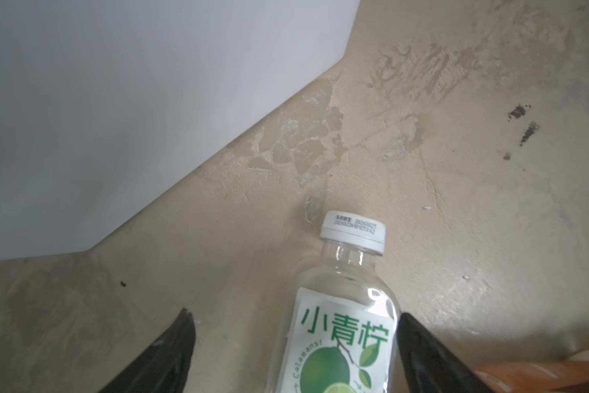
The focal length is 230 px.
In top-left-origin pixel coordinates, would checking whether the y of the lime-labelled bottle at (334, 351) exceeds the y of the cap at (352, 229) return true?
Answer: yes
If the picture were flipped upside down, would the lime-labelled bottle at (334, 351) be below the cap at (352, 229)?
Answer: no
